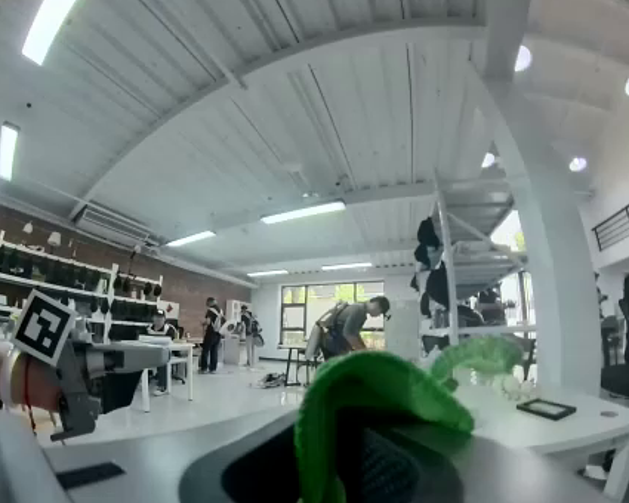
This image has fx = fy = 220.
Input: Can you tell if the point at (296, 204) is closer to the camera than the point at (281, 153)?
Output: No
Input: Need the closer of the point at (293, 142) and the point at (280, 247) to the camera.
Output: The point at (293, 142)
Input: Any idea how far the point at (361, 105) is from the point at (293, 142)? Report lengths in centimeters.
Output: About 83 cm
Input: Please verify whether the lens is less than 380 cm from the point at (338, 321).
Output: Yes
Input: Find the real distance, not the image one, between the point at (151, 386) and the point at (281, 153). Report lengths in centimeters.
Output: About 382 cm
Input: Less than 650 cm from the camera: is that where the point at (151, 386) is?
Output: Yes
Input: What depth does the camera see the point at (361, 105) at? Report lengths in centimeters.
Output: About 191 cm
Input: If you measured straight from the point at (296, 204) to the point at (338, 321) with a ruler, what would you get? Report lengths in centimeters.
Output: About 199 cm
